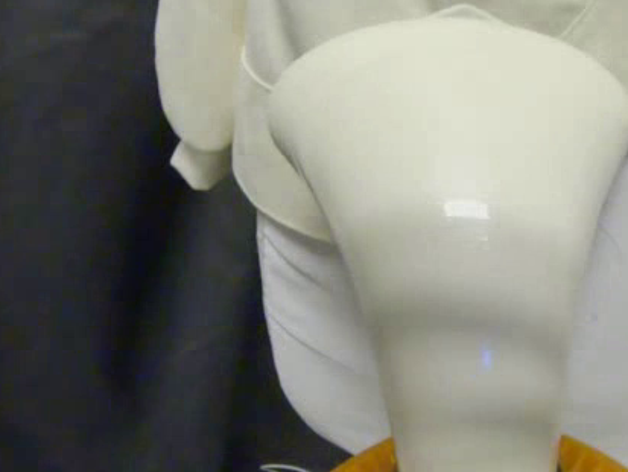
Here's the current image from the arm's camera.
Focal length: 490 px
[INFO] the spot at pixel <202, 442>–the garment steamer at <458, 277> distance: 46.7 cm
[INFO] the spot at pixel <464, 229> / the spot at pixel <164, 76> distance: 14.9 cm
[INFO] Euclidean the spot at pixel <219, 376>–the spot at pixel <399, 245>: 39.0 cm
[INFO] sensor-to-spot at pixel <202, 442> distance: 46.6 cm
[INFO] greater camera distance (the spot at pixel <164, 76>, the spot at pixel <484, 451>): The spot at pixel <164, 76>
